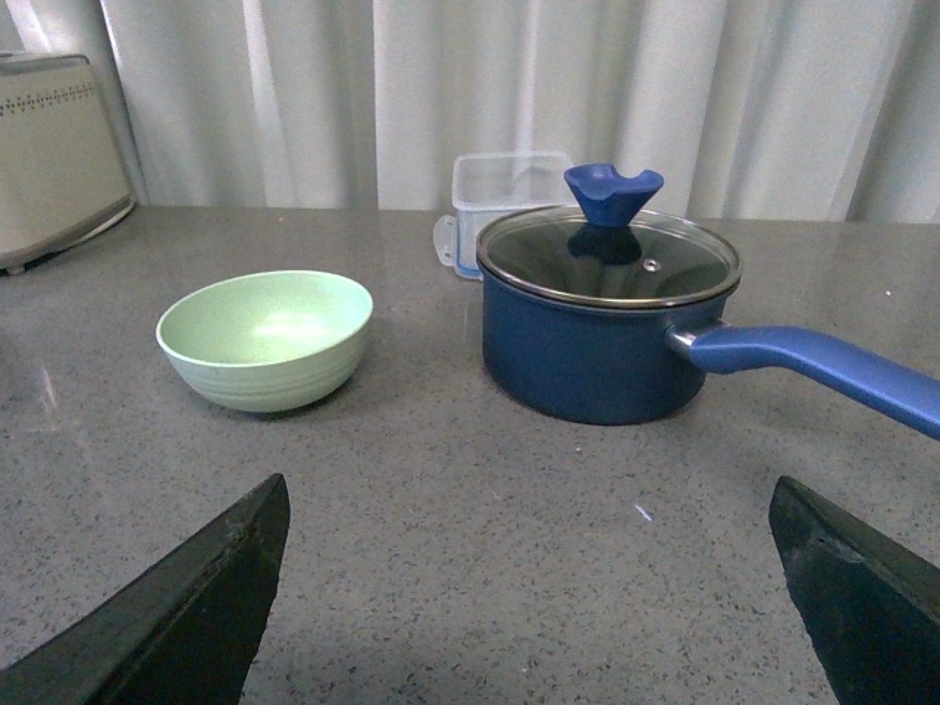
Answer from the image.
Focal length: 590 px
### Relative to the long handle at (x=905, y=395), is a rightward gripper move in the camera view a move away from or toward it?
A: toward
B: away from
A: toward

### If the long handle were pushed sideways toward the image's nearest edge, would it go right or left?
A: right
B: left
A: right

